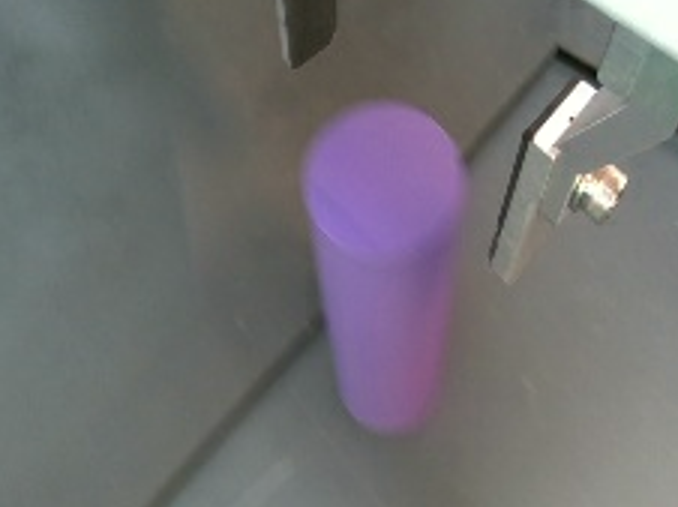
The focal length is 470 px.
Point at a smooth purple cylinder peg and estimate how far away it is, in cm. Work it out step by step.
Position in the image: (385, 184)
Opposite edges: (319, 267), (454, 267)
Size in pixels = 454 - 319 = 135 px
True size ≈ 4.5 cm
Distance = focal length * true size / size in pixels = 470 * 4.5 / 135 = 15.7 cm
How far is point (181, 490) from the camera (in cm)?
20.1
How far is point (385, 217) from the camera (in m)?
0.140
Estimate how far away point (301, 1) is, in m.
0.142
